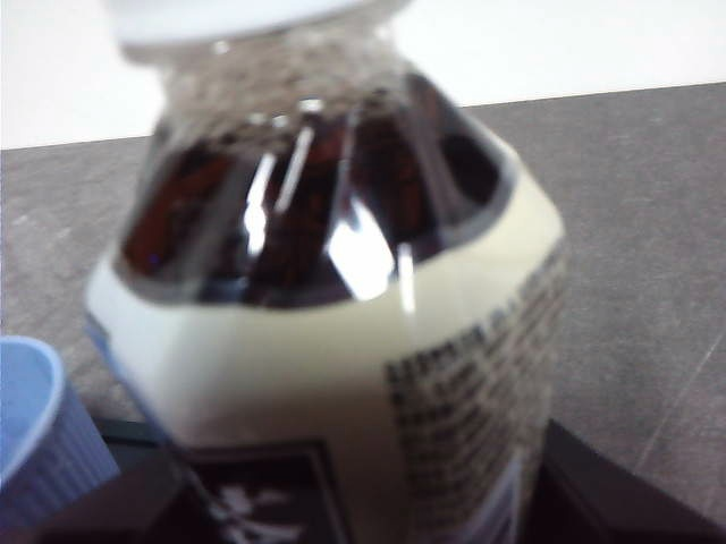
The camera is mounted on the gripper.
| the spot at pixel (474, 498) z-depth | 2.6 inches. |
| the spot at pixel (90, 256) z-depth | 16.8 inches. |
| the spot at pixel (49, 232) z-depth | 18.9 inches. |
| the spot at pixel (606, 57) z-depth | 19.1 inches. |
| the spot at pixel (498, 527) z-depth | 2.9 inches. |
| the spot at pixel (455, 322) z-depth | 2.6 inches. |
